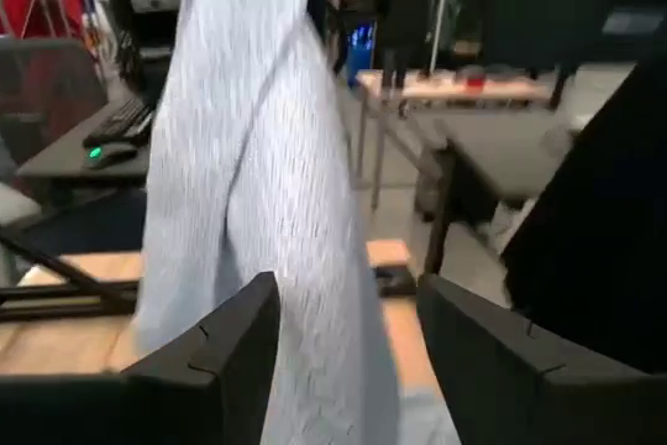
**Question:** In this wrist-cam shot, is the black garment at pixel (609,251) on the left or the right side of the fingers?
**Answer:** right

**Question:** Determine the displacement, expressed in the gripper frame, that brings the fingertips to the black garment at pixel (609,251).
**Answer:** 28.3 cm to the right, 10.9 cm down, 26.3 cm forward

